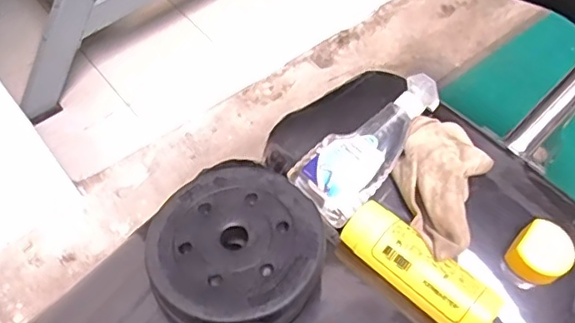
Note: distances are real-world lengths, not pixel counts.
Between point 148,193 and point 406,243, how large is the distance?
0.959m

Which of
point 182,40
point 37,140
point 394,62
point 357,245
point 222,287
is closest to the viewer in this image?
point 222,287

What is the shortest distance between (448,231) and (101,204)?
3.307 ft

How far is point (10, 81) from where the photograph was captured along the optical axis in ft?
7.823

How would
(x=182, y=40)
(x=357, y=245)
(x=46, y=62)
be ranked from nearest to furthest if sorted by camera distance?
(x=357, y=245)
(x=46, y=62)
(x=182, y=40)

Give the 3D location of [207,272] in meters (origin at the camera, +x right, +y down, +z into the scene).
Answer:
(-0.080, 0.112, 0.576)

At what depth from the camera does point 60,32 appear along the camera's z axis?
178.9 cm

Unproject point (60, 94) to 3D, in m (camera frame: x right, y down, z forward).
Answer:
(-0.758, -0.224, 1.908)

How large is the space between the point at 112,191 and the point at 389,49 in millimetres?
900

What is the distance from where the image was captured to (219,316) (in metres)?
0.540

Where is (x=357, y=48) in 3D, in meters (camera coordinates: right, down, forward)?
(0.212, -0.340, 1.718)

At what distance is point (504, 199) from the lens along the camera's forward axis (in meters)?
0.823

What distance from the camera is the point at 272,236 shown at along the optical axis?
0.595m

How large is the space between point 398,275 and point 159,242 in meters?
0.259

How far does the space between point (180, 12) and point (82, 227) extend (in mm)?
1207

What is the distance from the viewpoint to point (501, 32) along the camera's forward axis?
178.0cm

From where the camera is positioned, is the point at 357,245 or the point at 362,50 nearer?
the point at 357,245

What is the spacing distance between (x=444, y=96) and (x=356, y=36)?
325mm

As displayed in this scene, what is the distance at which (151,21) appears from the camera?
2.284m

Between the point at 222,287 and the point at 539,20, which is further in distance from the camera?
the point at 539,20

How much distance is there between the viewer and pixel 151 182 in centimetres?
147.4

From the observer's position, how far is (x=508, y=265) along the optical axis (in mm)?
653

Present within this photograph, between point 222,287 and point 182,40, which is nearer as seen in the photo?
point 222,287
